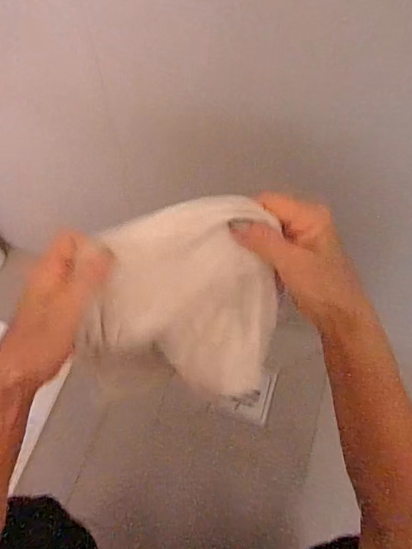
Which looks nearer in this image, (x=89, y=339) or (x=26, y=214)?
(x=89, y=339)

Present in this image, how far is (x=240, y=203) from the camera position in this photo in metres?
0.318

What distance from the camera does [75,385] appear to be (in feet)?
2.359

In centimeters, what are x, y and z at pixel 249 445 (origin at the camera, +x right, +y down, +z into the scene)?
(7.1, 28.0, 71.5)

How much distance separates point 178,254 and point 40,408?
0.546 meters

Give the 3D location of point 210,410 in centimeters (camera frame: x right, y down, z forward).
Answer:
(0.8, 22.6, 72.6)

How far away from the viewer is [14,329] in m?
0.298

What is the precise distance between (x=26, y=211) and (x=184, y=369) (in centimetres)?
52.3

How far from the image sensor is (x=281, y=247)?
0.318 meters

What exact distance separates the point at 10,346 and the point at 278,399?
52.1 centimetres

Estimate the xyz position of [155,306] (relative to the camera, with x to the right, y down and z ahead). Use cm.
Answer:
(-3.9, 2.5, 33.9)

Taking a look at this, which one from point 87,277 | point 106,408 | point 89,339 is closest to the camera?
point 87,277

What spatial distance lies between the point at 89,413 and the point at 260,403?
28.1cm

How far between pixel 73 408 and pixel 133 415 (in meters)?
0.099

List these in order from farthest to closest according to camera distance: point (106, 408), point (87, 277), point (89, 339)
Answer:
point (106, 408) → point (89, 339) → point (87, 277)

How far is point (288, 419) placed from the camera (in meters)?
0.716

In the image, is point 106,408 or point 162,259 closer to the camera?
point 162,259

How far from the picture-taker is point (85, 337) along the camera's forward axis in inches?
13.63

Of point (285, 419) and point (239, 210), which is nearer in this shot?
point (239, 210)

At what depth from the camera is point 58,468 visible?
2.246 ft

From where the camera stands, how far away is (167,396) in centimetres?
72.6

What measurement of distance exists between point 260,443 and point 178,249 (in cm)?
49.8

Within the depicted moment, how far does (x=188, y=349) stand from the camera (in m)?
0.370
